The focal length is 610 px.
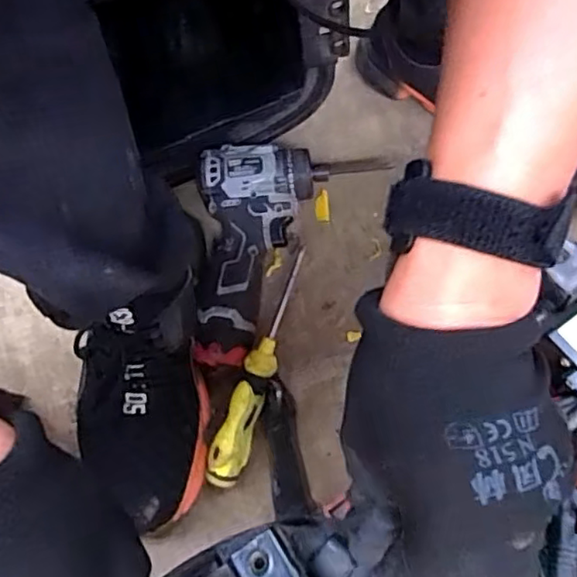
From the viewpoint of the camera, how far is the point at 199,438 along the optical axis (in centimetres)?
51.3

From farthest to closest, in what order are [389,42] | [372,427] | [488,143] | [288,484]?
[389,42] → [288,484] → [372,427] → [488,143]

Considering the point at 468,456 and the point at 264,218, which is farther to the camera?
the point at 264,218

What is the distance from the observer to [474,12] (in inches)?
7.69

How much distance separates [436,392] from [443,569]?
0.058 m

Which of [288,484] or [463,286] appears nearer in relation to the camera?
[463,286]

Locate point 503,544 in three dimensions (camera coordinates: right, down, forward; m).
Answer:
(0.072, 0.085, 0.205)

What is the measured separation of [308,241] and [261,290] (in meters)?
0.069

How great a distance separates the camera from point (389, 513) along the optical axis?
25.0 cm

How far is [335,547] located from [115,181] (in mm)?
208

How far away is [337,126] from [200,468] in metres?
0.341

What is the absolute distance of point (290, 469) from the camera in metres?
0.439

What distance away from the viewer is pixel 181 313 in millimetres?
478

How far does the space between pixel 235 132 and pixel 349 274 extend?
0.571 feet

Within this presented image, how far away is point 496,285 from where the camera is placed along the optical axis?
0.213 metres

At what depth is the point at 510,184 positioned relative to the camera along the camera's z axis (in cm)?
19.9

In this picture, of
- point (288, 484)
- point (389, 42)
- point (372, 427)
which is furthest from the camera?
point (389, 42)

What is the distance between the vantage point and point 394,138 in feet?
1.930

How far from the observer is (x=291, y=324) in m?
0.555

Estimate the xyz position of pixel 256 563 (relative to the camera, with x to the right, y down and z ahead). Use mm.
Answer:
(-13, 117, 271)

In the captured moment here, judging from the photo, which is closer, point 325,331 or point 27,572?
point 27,572

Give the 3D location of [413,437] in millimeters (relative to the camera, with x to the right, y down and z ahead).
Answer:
(44, 52, 215)

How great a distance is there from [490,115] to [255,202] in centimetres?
35.8
